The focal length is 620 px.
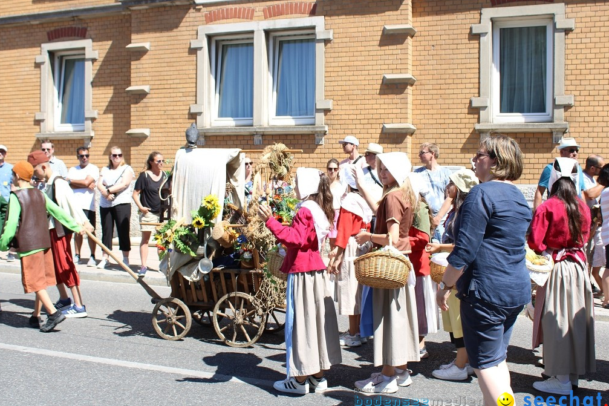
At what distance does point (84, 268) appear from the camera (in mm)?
11140

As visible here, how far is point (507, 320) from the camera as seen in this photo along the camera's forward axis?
410 centimetres

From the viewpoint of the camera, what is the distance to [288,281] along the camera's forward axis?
5.32 metres

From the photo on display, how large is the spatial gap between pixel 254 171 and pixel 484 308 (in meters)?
3.34

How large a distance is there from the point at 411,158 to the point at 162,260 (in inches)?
241

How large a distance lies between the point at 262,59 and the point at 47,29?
5.73 meters

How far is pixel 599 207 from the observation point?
8810 mm

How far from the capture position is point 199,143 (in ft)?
43.4

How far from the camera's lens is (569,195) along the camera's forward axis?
17.6ft

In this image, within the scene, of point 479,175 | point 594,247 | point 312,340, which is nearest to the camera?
point 479,175

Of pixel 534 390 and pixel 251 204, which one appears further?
pixel 251 204

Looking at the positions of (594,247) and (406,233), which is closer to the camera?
(406,233)

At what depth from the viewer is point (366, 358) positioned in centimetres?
631

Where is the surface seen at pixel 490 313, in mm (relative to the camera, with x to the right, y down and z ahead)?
(1187, 705, 3972)

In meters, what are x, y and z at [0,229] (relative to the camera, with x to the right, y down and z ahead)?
(-3.82, 0.33, 7.88)

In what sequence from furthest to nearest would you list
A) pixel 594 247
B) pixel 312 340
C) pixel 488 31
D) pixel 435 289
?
pixel 488 31, pixel 594 247, pixel 435 289, pixel 312 340

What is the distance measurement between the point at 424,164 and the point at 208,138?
582cm

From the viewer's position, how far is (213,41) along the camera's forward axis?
1324 centimetres

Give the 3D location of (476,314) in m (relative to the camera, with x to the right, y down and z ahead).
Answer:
(1.10, 0.71, 4.00)

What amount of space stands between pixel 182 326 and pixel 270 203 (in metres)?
1.68

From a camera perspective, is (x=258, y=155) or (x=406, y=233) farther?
(x=258, y=155)

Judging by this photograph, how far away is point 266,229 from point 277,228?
1292mm

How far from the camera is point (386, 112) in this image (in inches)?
459
